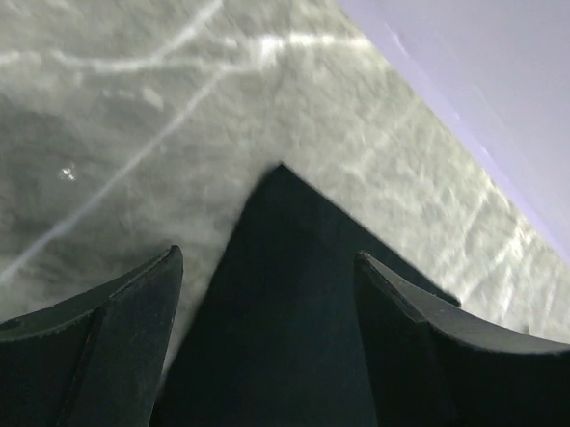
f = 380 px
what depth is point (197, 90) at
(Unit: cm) 14.9 centimeters.
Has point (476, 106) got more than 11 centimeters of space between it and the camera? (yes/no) Yes.
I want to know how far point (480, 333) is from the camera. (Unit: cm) 7.4 centimeters.
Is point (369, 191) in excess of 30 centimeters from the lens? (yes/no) No.
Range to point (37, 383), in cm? 6.3 centimeters.
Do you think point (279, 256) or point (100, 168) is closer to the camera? Point (100, 168).
